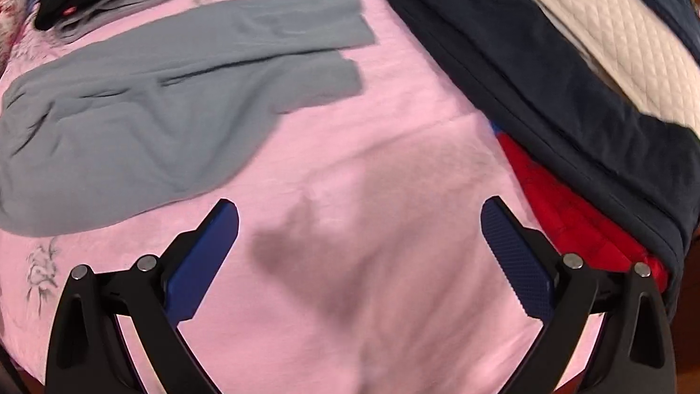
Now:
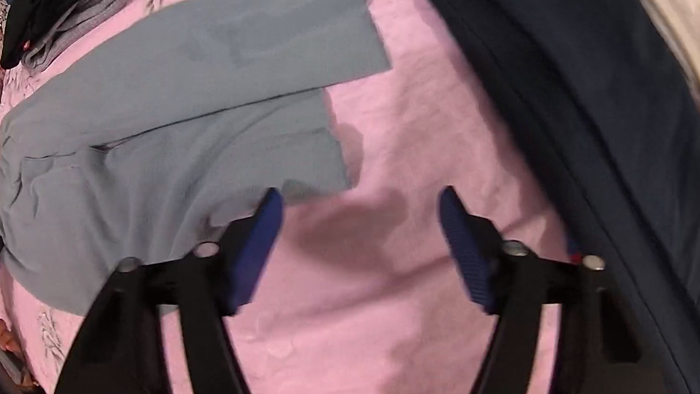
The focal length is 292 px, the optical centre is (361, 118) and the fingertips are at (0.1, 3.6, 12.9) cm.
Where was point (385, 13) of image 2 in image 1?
[372, 18]
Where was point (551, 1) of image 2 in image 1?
[474, 13]
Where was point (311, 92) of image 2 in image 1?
[332, 50]
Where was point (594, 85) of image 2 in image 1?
[504, 56]
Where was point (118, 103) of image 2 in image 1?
[175, 58]
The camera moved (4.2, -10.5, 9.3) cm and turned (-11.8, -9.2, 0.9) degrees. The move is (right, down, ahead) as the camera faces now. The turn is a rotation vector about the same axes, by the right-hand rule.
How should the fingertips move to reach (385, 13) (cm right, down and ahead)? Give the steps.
Same point in image 1: (372, 18)
Lens distortion: small
With the camera's turn undone = (372, 18) rotated by (11.8, 9.2, -0.9) degrees = (421, -59)
Shift in y = -59 - 13 = -72 px
Pixels from centre = -59 - 118 = -177 px
Depth = (focal length * move down - pixels from centre * move ahead) / shift = (292 * (-10.5) - (-177) * 9.3) / (-72) = (-3066 - (-1646.1)) / (-72) = -1419.9 / (-72) = 19.7 cm
Right of the camera: about 1.7 cm
Down from the camera: about -7.4 cm
From the fingertips = (right, down, depth) - fingertips = (1.7, -7.4, 19.7) - (0.1, 3.6, 12.9) = (1.6, -11.0, 6.8) cm
Between the fingers? no
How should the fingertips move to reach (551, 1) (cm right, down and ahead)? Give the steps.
Same point in image 1: (474, 13)
Lens distortion: large, but it mostly cancels out here
With the camera's turn undone = (474, 13) rotated by (11.8, 9.2, -0.9) degrees = (546, -77)
Shift in y = -77 - 1 = -78 px
Pixels from centre = -77 - 118 = -195 px
Depth = (focal length * move down - pixels from centre * move ahead) / shift = (292 * (-10.5) - (-195) * 9.3) / (-78) = (-3066 - (-1813.5)) / (-78) = -1252.5 / (-78) = 16.1 cm
Right of the camera: about 13.4 cm
Down from the camera: about -8.2 cm
From the fingertips = (right, down, depth) - fingertips = (13.4, -8.2, 16.1) - (0.1, 3.6, 12.9) = (13.3, -11.8, 3.2) cm
Between the fingers? no
